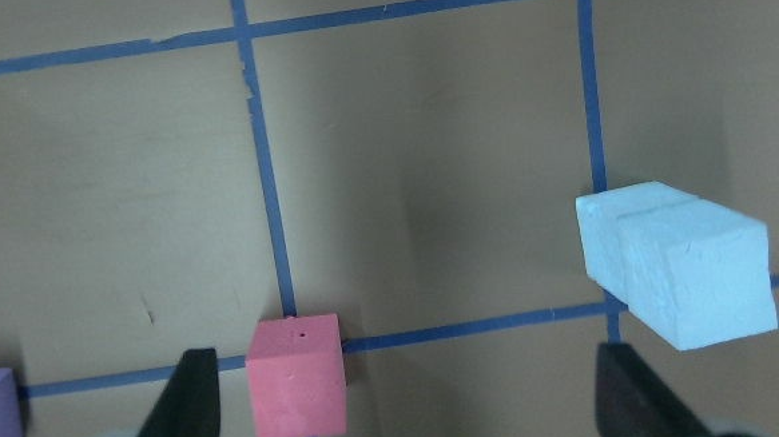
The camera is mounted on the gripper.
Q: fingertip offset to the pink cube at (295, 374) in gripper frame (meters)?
left 0.053; down 0.134; forward 0.251
